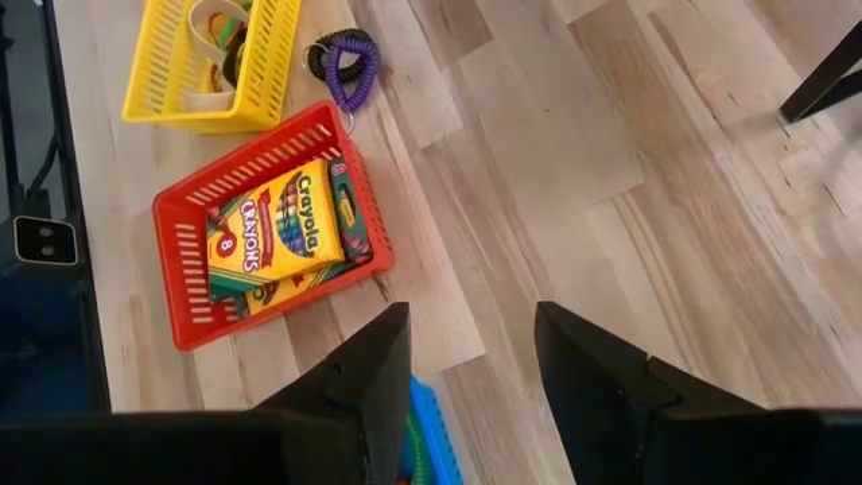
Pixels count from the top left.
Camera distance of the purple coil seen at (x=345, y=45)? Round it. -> Around 0.32 metres.
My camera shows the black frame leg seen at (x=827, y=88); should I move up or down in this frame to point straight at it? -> Should be up.
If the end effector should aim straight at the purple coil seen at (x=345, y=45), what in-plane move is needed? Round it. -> Move 0.08 metres left and 0.08 metres up.
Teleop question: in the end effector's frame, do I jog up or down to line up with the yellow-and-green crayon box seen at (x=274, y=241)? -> You'd move down.
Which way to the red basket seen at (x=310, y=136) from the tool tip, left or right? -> The red basket seen at (x=310, y=136)? left.
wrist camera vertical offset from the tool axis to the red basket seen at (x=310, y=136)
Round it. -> Just 0.02 metres up.
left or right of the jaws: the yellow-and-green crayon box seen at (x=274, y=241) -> Going by the photo, left.
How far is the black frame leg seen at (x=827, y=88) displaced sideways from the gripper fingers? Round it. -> 0.16 metres right, more or less.
